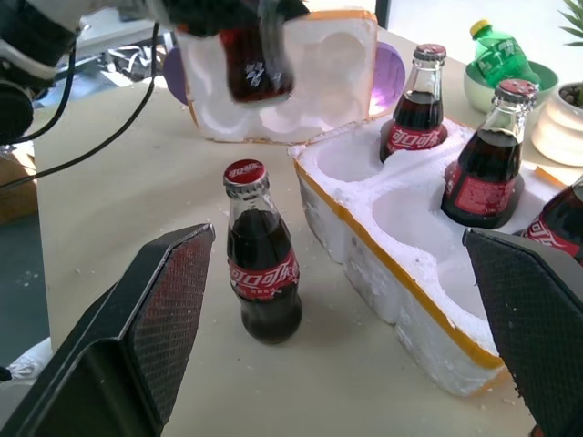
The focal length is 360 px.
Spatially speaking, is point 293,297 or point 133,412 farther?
point 293,297

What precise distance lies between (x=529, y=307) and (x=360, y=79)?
458 mm

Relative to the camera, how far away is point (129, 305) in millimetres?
61

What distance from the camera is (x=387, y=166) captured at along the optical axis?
33.6 centimetres

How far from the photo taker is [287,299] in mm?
287

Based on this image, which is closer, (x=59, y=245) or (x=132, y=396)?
(x=132, y=396)

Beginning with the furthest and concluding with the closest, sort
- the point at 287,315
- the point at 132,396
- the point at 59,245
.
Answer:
the point at 59,245 → the point at 287,315 → the point at 132,396

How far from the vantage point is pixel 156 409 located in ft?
0.210

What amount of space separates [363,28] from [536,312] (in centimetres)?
43.5

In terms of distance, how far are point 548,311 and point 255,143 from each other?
1.752ft

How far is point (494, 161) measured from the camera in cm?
27.4

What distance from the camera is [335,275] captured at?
37.4 centimetres

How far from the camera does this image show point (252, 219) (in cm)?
24.1

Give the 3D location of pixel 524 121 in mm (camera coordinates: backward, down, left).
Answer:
(-264, -71, -176)

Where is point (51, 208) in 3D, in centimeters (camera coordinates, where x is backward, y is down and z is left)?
(-48.0, -1.3, 31.9)

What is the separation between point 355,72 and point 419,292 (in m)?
0.335

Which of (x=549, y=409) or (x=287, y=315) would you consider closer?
(x=549, y=409)

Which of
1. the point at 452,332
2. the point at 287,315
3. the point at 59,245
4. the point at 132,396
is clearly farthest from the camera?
the point at 59,245

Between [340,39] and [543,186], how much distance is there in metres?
0.286

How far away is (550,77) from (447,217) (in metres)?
0.386

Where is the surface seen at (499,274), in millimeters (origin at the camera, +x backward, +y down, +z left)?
(-83, 13, -50)

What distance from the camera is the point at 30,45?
0.893 feet

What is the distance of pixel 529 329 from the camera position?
0.235ft
